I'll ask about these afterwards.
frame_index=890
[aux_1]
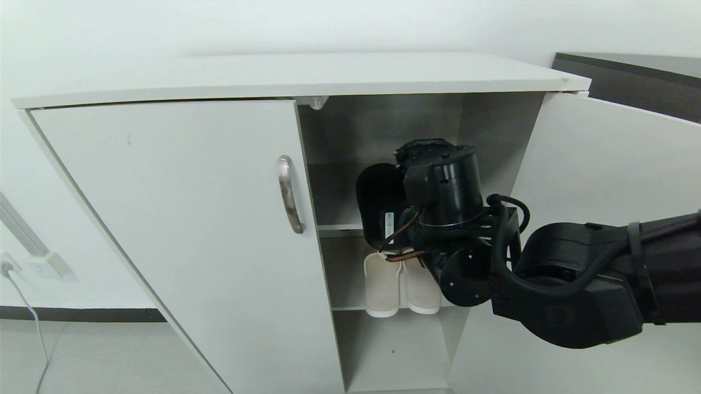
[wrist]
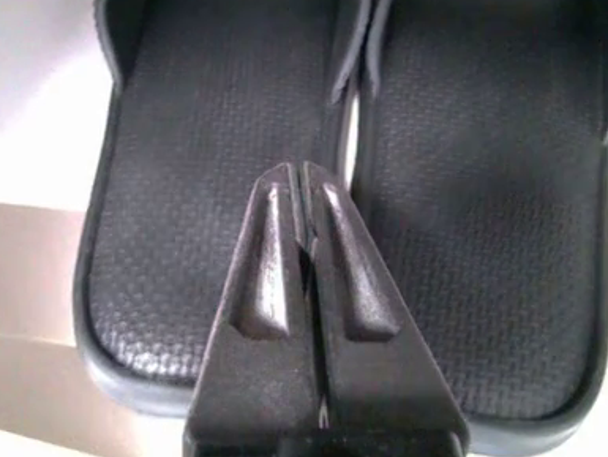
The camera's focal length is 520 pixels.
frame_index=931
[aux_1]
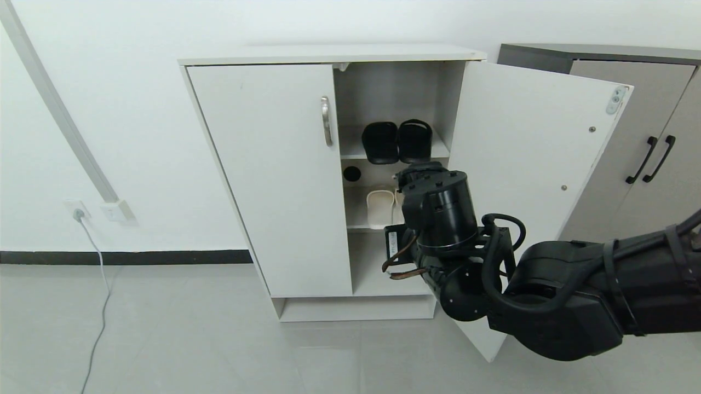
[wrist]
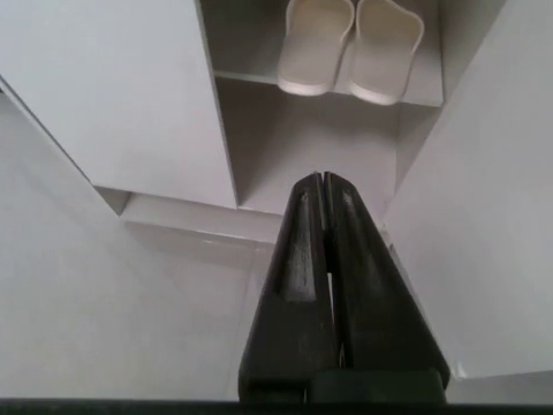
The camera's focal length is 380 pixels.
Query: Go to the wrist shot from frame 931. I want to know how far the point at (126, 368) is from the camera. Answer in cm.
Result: 74.3 centimetres.
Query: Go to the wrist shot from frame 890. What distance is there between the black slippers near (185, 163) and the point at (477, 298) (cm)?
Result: 10.7 centimetres.
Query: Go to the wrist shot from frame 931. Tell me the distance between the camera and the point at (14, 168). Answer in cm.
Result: 96.3 centimetres.
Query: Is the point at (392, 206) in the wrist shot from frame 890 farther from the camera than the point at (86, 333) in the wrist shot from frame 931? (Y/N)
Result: N.
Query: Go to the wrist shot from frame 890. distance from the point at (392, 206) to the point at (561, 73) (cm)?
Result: 8.8 centimetres.
